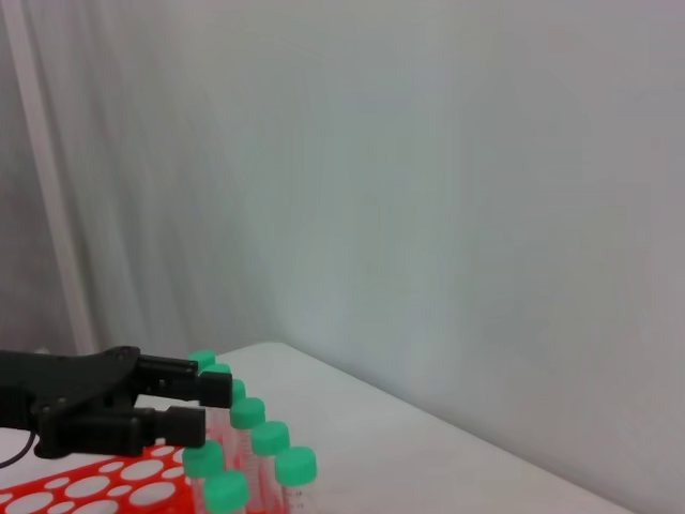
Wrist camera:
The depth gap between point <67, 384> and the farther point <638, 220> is 9.4 cm.
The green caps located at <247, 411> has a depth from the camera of 38.0 cm.
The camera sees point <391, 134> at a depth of 57.8 cm.
